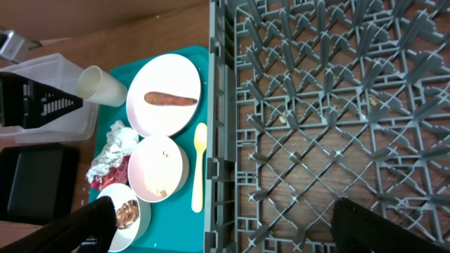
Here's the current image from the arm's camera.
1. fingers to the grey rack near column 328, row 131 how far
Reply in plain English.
The distance from the fingertips to the grey rack near column 328, row 131 is 302 mm.
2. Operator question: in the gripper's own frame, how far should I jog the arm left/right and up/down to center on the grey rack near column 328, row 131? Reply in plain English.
In the end effector's frame, pointing the fingers straight at the grey rack near column 328, row 131 calls for a shift of 160 mm to the right and 81 mm down.
